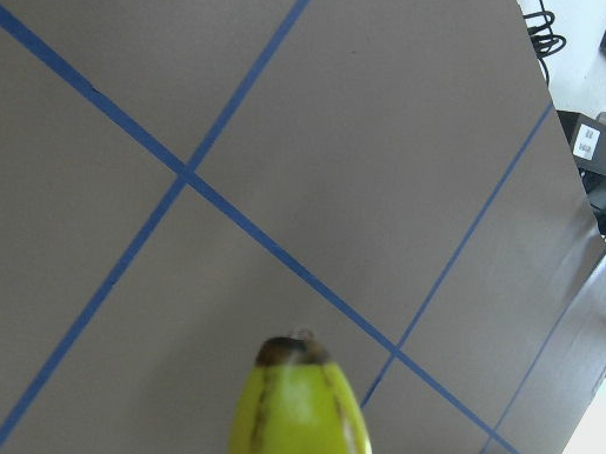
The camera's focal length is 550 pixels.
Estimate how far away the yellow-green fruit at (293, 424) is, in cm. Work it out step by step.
True size ≈ 3.0 cm
Edges: (233, 424), (364, 424)
Size in pixels = 364 − 233 = 131 px
Distance = focal length × true size / size in pixels = 550 × 3.0 / 131 = 12.6 cm
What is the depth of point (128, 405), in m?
0.464
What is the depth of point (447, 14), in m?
0.558
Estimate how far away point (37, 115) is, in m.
0.352
